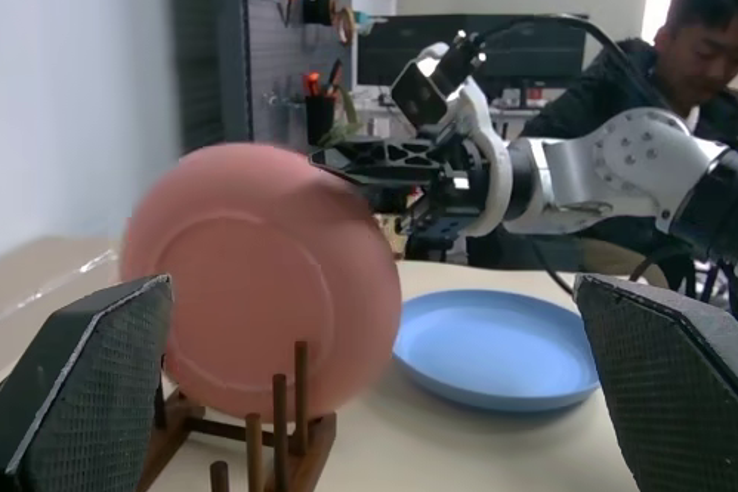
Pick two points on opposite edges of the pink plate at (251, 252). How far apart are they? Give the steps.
Physical size ~ 17.5 cm
Opposite edges: (204, 149), (324, 411)
Apparent size = sqrt((324 - 204)**2 + (411 - 149)**2) = 288 px
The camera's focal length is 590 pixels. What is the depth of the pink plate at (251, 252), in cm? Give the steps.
Depth = focal length * physical size / apparent size = 590 * 17.5 / 288 = 35.9 cm
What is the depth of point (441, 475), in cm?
37.1
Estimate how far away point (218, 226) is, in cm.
33.2
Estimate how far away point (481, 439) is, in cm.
40.6
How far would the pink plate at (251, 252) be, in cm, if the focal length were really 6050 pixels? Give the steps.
Depth = focal length * physical size / apparent size = 6050 * 17.5 / 288 = 367.6 cm
